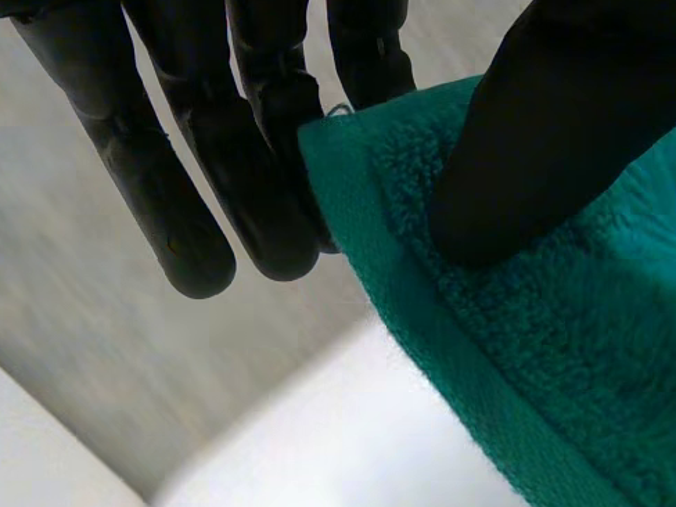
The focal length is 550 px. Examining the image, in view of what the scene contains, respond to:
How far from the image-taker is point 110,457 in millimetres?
587

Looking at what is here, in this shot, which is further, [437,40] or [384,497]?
[437,40]

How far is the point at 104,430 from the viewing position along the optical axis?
1.911ft

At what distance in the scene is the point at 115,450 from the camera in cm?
58.8

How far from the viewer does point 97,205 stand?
1.800 feet

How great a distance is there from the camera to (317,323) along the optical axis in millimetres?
609

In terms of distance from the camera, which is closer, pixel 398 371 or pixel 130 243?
pixel 398 371

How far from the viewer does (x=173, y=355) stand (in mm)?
584

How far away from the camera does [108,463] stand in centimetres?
58.8

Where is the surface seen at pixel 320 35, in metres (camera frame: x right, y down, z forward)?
(-0.018, -0.221, 0.566)

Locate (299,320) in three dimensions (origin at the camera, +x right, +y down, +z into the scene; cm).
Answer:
(-4.2, 7.5, 60.5)

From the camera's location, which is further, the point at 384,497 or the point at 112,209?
the point at 112,209

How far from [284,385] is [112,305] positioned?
0.668 ft

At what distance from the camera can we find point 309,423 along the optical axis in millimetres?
495

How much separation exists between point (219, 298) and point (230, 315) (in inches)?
0.86

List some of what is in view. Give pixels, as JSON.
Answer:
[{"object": "green towel", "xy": [621, 365]}]

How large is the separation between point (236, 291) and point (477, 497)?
36.5 cm

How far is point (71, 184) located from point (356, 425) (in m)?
0.363
